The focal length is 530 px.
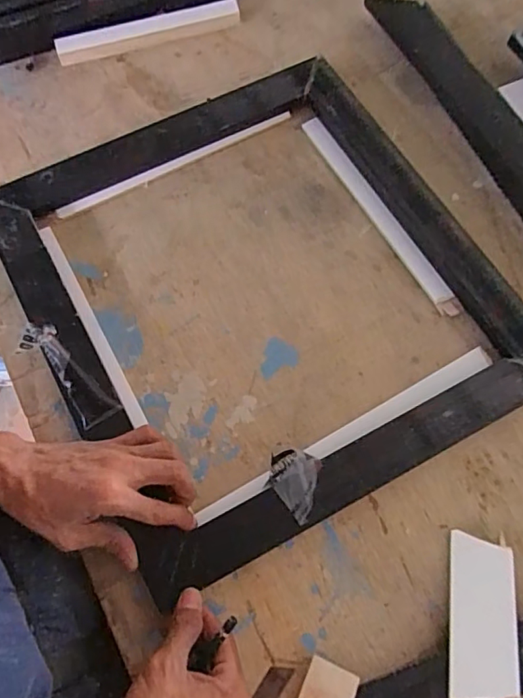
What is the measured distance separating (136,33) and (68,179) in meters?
0.218

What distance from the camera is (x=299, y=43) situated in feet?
2.129

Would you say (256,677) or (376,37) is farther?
(376,37)

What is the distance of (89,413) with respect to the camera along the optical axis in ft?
1.528

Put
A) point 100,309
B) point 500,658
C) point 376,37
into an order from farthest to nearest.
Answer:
point 376,37 → point 100,309 → point 500,658

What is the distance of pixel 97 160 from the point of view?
1.893 feet

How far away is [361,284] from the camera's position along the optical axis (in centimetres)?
54.2

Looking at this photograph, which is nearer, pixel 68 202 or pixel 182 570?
pixel 182 570

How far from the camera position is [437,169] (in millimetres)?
586

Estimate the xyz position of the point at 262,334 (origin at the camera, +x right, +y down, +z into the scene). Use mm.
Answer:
(0, -14, 523)

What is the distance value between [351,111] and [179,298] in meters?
0.276

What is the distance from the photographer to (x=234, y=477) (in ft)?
1.553

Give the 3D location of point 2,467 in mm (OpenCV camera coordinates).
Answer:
(-192, 88, 382)

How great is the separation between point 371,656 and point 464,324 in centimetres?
31.1

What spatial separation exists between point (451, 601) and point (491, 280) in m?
0.295

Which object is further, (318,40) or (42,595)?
(318,40)

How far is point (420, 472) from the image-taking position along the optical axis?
47.8cm

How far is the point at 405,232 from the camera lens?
1.829 ft

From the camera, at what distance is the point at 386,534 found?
460 mm

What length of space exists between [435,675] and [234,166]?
0.517 meters

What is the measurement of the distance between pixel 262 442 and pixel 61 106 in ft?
1.499

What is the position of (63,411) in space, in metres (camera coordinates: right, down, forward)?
(-0.188, 0.060, 0.491)

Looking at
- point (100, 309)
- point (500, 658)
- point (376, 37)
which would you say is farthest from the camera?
point (376, 37)
